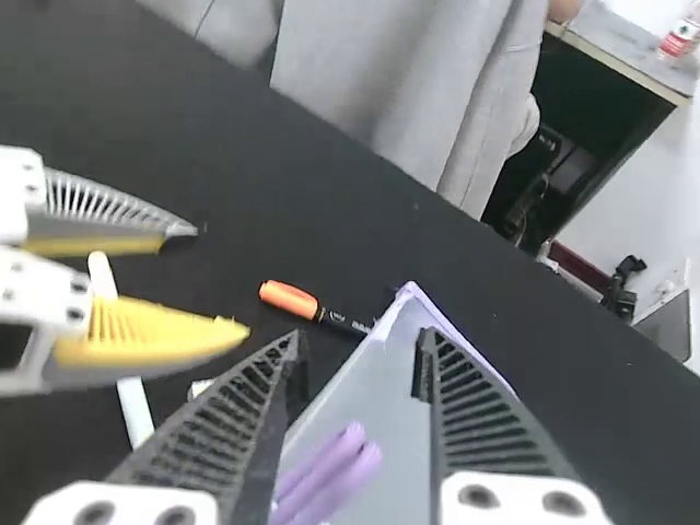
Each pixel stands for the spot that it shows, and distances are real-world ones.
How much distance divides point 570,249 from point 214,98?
1.550 m

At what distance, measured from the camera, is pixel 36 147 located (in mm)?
370

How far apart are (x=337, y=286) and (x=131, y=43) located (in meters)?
0.345

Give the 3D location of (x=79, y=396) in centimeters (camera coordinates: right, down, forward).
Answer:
(-14.0, 7.4, 26.4)

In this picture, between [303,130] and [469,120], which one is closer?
[303,130]

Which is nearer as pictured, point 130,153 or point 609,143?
point 130,153

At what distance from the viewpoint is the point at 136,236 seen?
21.3cm

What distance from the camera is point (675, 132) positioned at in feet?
4.576

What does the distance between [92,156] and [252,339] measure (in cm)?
19.6

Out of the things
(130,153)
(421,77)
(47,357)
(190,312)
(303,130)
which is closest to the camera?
(47,357)

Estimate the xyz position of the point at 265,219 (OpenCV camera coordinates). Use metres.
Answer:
(-0.063, -0.030, 0.395)

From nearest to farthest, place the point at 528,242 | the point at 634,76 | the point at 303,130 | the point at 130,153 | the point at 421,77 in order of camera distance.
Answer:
the point at 130,153 → the point at 303,130 → the point at 421,77 → the point at 634,76 → the point at 528,242

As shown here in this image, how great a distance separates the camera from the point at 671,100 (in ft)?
4.009

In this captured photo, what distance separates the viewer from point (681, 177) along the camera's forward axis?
1423mm

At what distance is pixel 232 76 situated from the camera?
0.521 m

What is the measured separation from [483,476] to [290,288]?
0.900ft

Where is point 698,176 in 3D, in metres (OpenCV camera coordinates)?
(0.993, -0.226, 1.391)

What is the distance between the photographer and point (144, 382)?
27.9 cm

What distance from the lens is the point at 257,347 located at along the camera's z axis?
31.6cm

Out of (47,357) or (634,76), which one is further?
(634,76)

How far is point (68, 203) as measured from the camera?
188mm

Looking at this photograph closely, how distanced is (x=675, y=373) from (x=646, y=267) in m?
1.315

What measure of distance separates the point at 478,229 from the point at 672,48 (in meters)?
1.362
